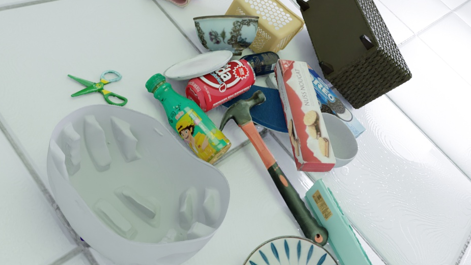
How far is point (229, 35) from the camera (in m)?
1.08
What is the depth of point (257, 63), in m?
1.12
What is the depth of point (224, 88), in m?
0.95
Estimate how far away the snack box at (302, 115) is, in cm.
100.6
